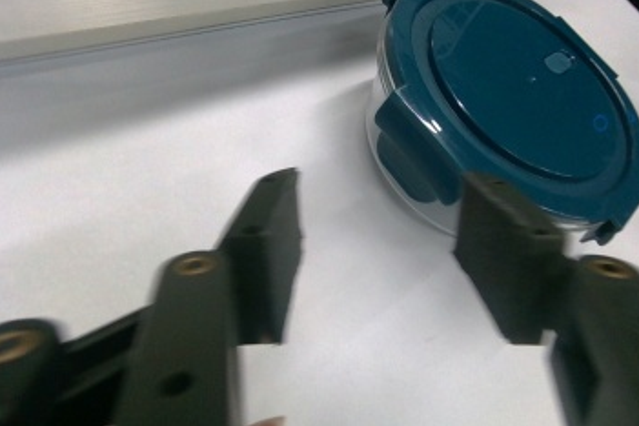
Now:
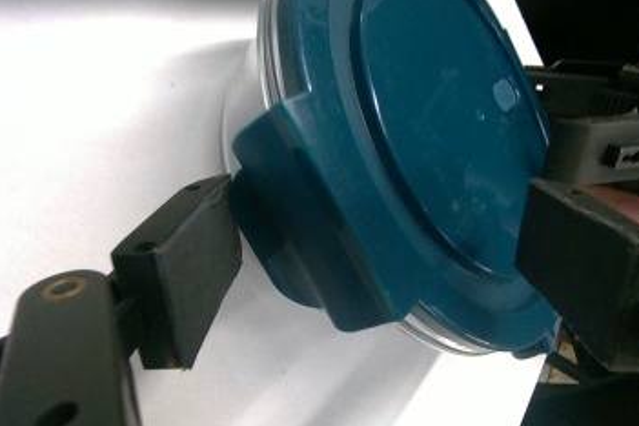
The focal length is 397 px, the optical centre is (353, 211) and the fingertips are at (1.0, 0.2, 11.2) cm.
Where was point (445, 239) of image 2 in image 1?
[508, 151]
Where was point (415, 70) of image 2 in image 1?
[476, 62]
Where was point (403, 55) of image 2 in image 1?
[465, 55]
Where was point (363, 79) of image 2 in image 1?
[437, 73]
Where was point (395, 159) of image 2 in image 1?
[465, 112]
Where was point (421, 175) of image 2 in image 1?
[485, 117]
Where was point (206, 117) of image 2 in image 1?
[355, 128]
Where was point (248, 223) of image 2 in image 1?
[394, 165]
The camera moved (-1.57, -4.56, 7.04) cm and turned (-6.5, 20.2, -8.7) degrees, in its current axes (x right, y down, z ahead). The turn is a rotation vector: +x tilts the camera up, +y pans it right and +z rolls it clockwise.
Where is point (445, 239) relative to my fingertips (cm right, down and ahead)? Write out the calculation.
Same point in image 1: (508, 151)
Lens distortion: small
With the camera's turn undone = (508, 151) rotated by (6.5, -20.2, 8.7) degrees = (373, 123)
Shift in y = 123 - 239 = -116 px
Pixels from centre = 123 - 211 = -88 px
Depth = (focal length * move down - pixels from centre * move ahead) / shift = (397 * (-4.56) - (-88) * 7.04) / (-116) = (-1810.32 - (-619.52)) / (-116) = -1190.8 / (-116) = 10.3 cm
Right of the camera = (x - centre x) * depth / focal length = (445 - 353) * 10.3 / 397 = 2.4 cm
Down from the camera = (y - centre y) * depth / focal length = (239 - 211) * 10.3 / 397 = 0.7 cm
Offset = (right, down, depth) - fingertips = (2.4, 0.7, 10.3) - (1.0, 0.2, 11.2) = (1.4, 0.5, -0.9) cm
Between the fingers? yes
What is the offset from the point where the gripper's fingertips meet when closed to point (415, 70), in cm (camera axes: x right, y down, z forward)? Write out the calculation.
Same point in image 1: (476, 62)
Lens distortion: small
With the camera's turn undone = (476, 62) rotated by (6.5, -20.2, 8.7) degrees = (359, 28)
Shift in x = 359 - 415 = -56 px
Pixels from centre = 359 - 353 = 6 px
Depth = (focal length * move right - pixels from centre * move ahead) / shift = (397 * (-1.57) - 6 * 7.04) / (-56) = (-623.29 - 42.24) / (-56) = -665.53 / (-56) = 11.9 cm
Right of the camera = (x - centre x) * depth / focal length = (415 - 353) * 11.9 / 397 = 1.9 cm
Down from the camera = (y - centre y) * depth / focal length = (70 - 211) * 11.9 / 397 = -4.2 cm
Offset = (right, down, depth) - fingertips = (1.9, -4.2, 11.9) - (1.0, 0.2, 11.2) = (0.9, -4.4, 0.7) cm
Between the fingers? no
